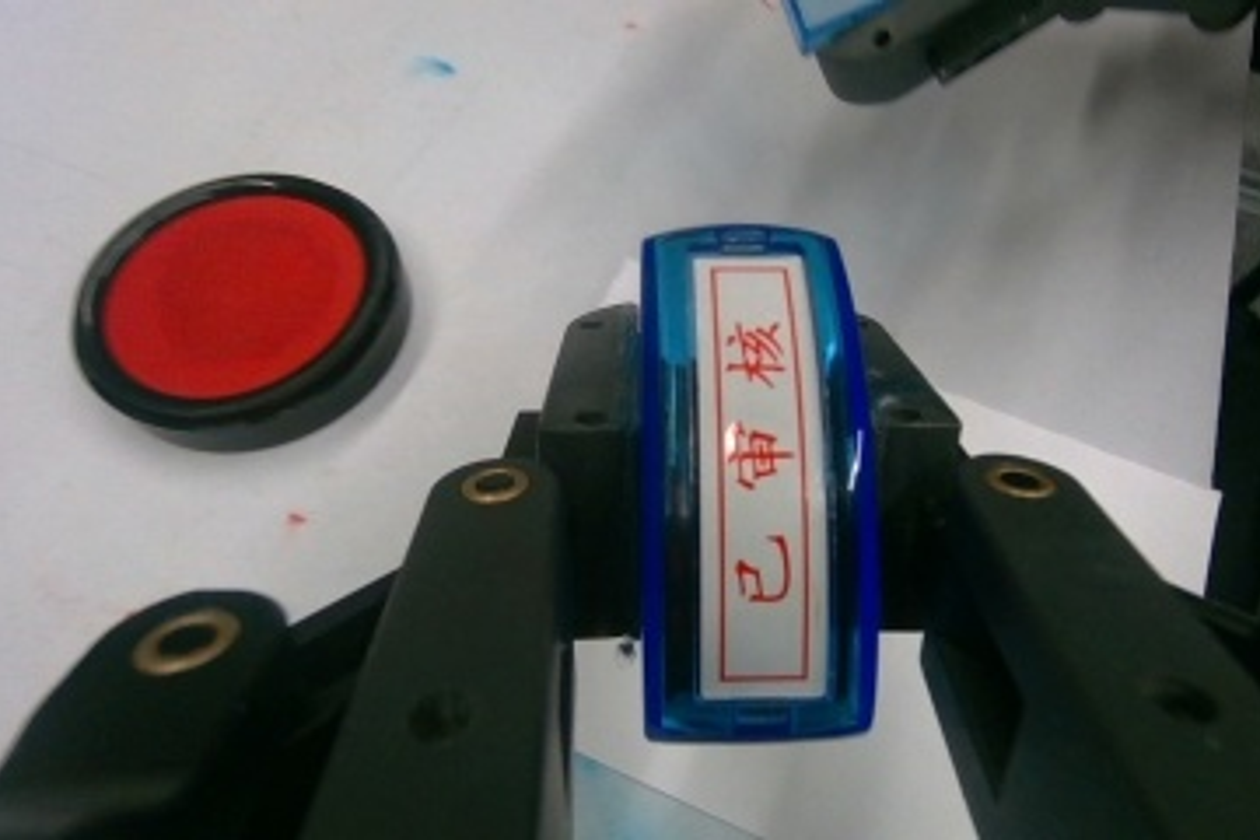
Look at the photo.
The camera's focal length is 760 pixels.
What is the longest measurement of the blue plastic rectangular stamp located at <757, 442> in centimeters?
=> 6cm.
What's the camera depth reading for the blue plastic rectangular stamp located at <757, 442> in centimeters?
=> 8cm.
